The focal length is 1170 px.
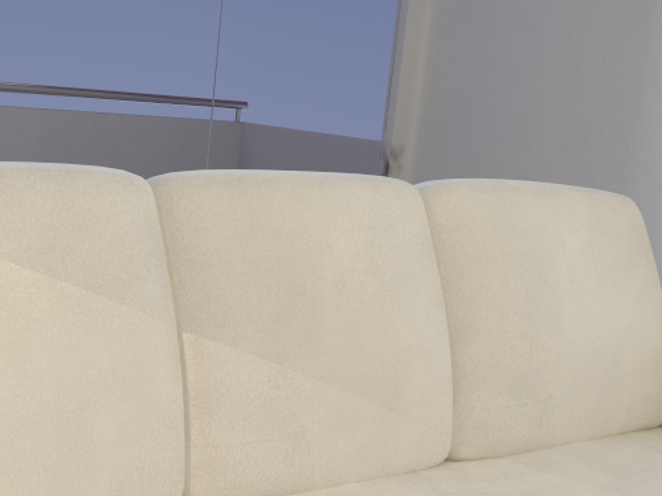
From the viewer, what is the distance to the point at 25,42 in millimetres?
4201

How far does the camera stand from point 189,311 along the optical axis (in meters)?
1.72

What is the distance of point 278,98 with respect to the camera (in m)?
5.03

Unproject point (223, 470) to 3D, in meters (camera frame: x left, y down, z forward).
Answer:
(0.16, 0.33, 1.72)

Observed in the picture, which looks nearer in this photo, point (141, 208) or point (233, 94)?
point (141, 208)

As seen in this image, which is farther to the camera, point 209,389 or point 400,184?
point 400,184

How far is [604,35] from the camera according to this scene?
4801 mm

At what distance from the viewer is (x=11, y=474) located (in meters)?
1.46

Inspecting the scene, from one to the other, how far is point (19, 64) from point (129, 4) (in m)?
0.52

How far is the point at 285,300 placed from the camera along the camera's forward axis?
5.93 feet

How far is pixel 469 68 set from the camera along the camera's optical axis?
17.4 feet

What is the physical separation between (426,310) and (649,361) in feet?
2.10

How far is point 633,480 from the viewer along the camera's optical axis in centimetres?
206

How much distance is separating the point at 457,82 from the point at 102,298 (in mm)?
3951

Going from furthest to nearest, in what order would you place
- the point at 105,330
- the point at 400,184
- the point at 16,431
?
the point at 400,184
the point at 105,330
the point at 16,431

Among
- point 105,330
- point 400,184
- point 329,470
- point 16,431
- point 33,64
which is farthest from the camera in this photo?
point 33,64

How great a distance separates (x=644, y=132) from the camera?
467 centimetres

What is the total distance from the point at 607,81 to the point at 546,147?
0.37 m

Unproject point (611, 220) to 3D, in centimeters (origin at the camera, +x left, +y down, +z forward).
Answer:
(-56, -5, 244)

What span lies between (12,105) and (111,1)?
1.84ft

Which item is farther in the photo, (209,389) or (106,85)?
(106,85)

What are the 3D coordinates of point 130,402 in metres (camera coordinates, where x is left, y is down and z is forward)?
(0.28, 0.21, 1.60)

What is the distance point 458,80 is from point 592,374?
127 inches
